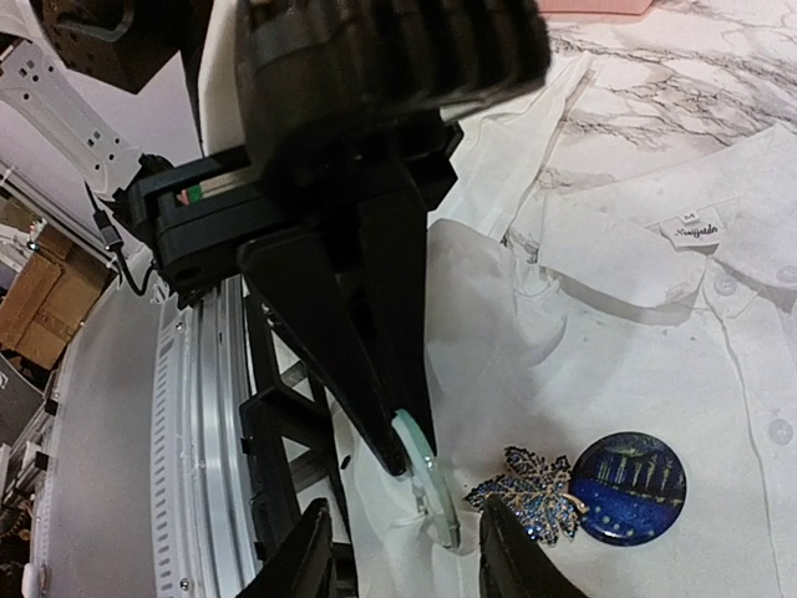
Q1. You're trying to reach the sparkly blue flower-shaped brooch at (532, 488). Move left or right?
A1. right

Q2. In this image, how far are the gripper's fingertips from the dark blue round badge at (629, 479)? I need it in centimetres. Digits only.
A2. 9.3

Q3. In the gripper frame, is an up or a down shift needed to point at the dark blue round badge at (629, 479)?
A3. down

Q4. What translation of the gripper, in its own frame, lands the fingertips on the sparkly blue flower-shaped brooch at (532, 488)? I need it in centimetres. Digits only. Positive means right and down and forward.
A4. 4.8, 3.8, 3.7

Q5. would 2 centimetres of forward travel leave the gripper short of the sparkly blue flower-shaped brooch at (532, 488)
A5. yes

